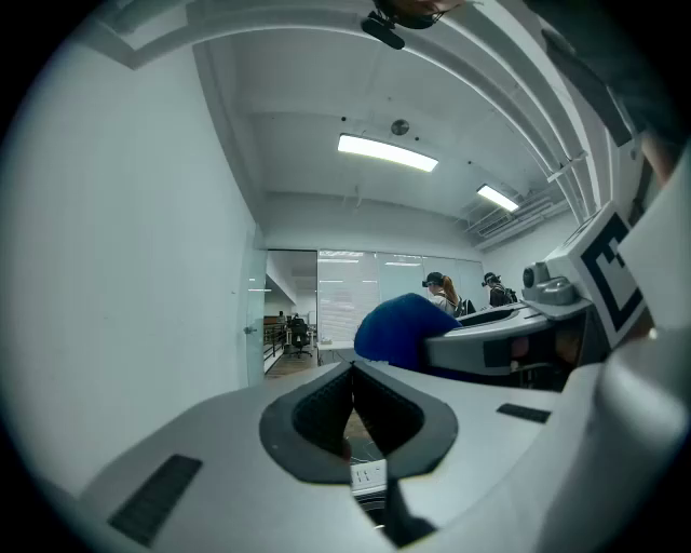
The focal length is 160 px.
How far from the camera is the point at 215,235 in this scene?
1212 millimetres

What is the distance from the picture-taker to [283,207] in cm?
275.0

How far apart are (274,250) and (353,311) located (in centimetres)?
176.5

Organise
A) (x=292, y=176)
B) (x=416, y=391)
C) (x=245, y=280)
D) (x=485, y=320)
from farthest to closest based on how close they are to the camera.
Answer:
(x=292, y=176) → (x=245, y=280) → (x=485, y=320) → (x=416, y=391)

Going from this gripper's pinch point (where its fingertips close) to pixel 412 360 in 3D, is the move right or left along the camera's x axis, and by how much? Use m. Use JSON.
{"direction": "right", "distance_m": 0.045}

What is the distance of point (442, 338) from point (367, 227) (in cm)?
313.3

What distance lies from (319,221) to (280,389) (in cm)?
305.6

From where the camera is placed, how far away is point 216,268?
1.26m

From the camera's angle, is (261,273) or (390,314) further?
(261,273)

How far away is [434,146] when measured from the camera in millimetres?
1747

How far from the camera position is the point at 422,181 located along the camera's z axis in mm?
2446

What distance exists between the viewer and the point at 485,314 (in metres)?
0.13

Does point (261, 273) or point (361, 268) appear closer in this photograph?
point (261, 273)

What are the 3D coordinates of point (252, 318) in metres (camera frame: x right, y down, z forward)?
(-1.320, 0.534, 2.009)

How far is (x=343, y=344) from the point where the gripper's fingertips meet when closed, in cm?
244.1

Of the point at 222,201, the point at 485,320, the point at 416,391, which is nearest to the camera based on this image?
the point at 416,391

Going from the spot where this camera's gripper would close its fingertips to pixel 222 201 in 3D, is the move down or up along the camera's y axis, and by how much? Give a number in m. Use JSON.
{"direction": "up", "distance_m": 0.807}

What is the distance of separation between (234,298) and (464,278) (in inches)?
172.38

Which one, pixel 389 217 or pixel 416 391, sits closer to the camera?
pixel 416 391

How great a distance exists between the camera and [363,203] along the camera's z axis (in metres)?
3.07

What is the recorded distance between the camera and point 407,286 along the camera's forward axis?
10.027 feet

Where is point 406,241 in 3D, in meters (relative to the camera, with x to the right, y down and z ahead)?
(1.181, -0.773, 3.184)

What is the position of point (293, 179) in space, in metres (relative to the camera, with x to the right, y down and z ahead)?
(-0.939, -1.682, 2.429)

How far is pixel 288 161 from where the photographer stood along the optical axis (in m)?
2.07

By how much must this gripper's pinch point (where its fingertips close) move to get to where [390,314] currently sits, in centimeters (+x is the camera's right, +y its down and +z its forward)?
(2.8, -2.3, 2.5)

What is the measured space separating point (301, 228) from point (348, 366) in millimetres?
2990

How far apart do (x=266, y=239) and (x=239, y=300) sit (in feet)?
4.38
